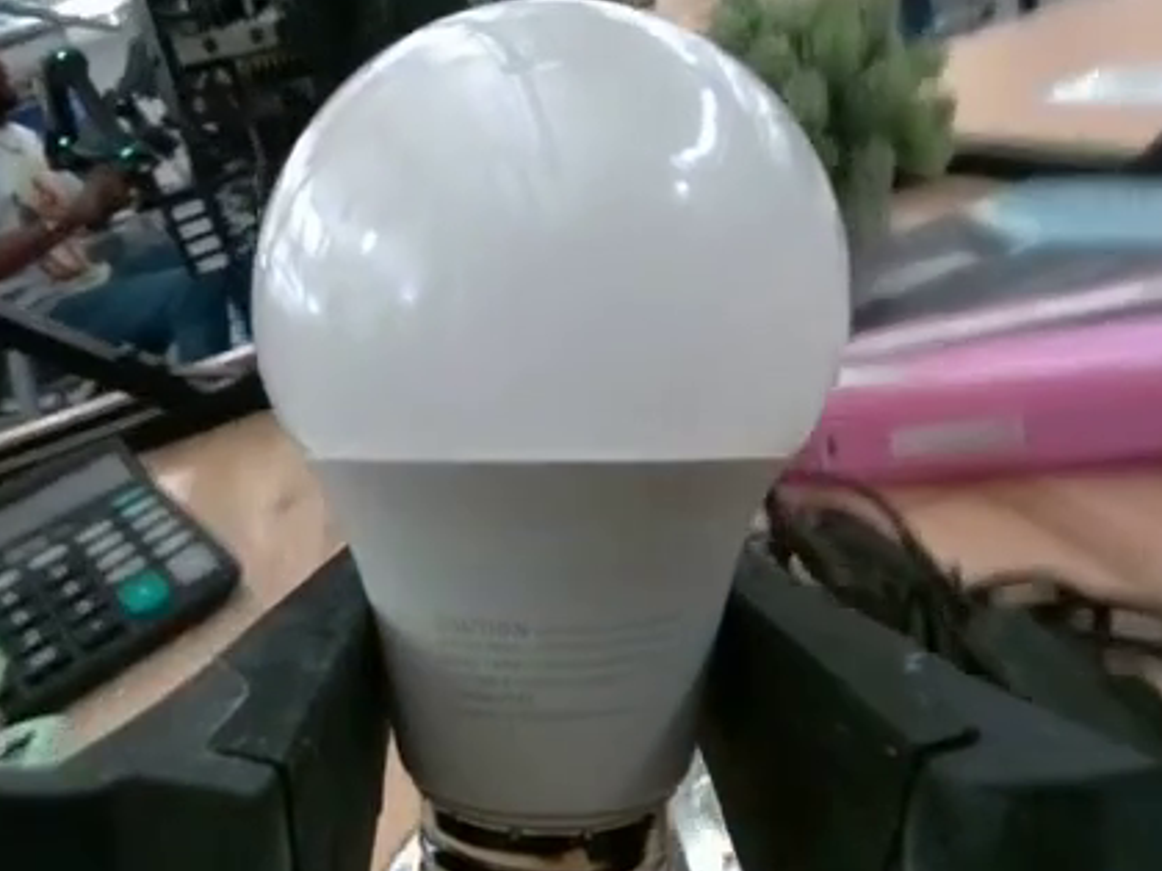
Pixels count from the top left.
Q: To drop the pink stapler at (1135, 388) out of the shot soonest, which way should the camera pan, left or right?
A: Left
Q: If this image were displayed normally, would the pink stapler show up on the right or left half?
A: Right
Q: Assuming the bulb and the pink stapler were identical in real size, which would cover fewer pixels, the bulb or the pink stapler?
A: The pink stapler
